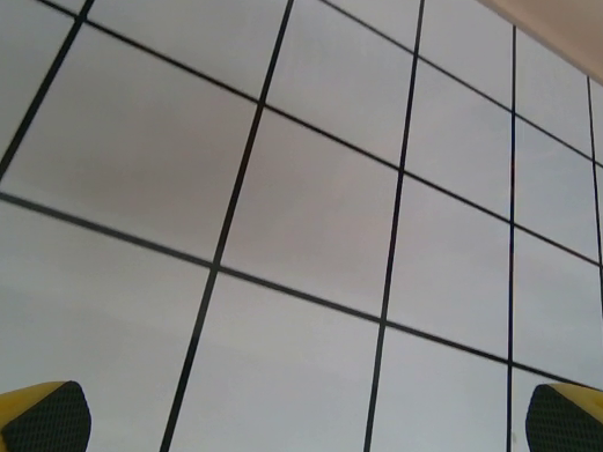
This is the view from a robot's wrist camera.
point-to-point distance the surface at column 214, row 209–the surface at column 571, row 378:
26.8 cm
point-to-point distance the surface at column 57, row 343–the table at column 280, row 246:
11.2 cm
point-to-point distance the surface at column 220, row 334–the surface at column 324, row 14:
22.1 cm
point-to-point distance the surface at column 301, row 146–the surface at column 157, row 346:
13.5 cm
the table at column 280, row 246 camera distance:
24.1 cm
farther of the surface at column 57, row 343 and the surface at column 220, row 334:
the surface at column 220, row 334
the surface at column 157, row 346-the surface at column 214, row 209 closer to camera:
the surface at column 157, row 346
